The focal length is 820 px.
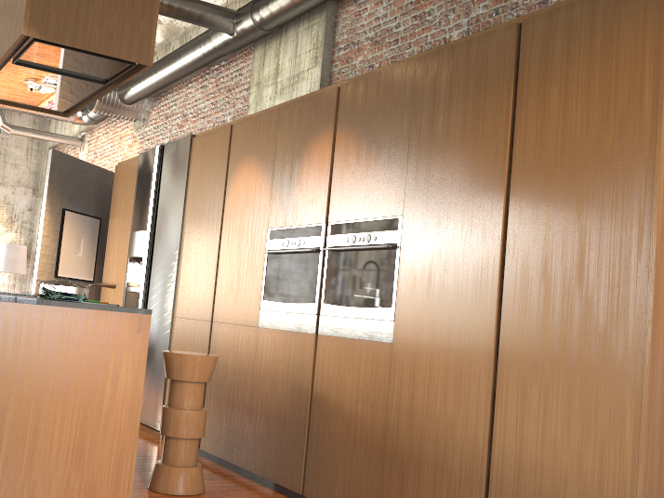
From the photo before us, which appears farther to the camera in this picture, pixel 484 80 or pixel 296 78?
pixel 296 78

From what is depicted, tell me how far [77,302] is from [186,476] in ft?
6.41

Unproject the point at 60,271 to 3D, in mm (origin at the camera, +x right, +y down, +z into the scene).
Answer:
(-3496, 294, 10467)

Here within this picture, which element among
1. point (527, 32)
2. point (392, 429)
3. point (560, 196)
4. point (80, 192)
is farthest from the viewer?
point (80, 192)

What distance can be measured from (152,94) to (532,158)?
863 centimetres

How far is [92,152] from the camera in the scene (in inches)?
570

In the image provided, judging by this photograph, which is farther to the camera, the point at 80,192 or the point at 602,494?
the point at 80,192

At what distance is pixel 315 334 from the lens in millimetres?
5890

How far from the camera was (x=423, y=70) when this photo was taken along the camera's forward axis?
517cm

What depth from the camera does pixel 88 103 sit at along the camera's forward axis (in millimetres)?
5119

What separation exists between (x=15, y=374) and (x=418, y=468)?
7.55 feet

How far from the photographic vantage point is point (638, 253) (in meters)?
3.71

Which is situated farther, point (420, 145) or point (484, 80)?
point (420, 145)

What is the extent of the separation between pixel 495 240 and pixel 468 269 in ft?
0.82

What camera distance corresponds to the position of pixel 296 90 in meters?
8.20

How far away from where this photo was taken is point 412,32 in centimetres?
688

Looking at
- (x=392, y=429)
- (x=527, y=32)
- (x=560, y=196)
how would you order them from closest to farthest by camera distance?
(x=560, y=196) < (x=527, y=32) < (x=392, y=429)

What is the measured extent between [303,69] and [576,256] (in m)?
4.74

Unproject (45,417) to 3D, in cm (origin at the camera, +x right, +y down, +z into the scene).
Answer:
(-135, 79, 381)

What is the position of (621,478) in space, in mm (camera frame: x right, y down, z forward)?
(1248, 994, 3636)

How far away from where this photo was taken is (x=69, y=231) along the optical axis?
10590 mm

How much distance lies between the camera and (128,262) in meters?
9.29

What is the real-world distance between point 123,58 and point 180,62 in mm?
6029
